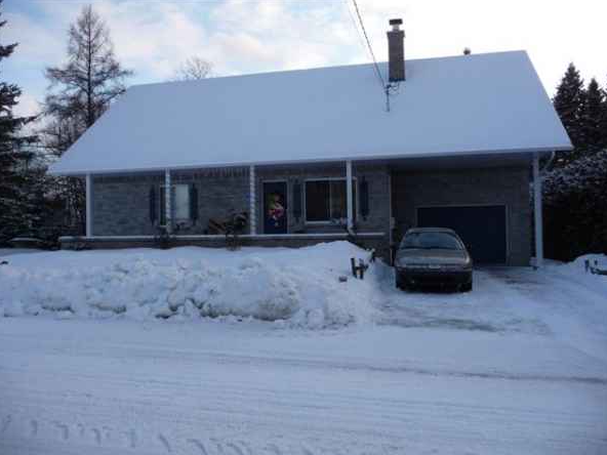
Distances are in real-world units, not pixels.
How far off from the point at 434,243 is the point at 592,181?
7.41 meters

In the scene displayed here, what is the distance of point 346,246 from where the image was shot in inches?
564

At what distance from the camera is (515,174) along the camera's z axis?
711 inches

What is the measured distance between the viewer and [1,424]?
4550 millimetres

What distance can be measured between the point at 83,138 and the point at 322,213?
34.4 ft

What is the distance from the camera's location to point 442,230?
44.1 feet

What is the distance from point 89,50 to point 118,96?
3.15 meters

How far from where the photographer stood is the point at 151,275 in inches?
390

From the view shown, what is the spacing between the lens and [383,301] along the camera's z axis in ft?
34.7

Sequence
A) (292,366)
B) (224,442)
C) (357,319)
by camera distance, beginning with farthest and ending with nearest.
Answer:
(357,319), (292,366), (224,442)

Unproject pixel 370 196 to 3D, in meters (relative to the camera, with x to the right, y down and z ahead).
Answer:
(2.32, -1.08, 17.25)

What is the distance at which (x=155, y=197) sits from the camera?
1900 centimetres

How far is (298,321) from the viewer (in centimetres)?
838

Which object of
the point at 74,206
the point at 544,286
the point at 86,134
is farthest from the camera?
the point at 74,206

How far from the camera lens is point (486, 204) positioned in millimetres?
18342

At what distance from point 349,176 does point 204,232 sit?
6000 millimetres

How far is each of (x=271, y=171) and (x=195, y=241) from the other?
3.73m

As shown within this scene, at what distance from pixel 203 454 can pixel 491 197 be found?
16.5 m

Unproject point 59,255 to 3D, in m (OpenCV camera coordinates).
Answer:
(-7.74, 0.90, 15.90)

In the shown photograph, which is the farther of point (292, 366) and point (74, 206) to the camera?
point (74, 206)

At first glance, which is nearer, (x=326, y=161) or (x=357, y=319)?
(x=357, y=319)

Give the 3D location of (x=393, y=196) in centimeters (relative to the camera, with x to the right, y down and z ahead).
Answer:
(345, -120, 1926)

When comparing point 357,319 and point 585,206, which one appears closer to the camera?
point 357,319
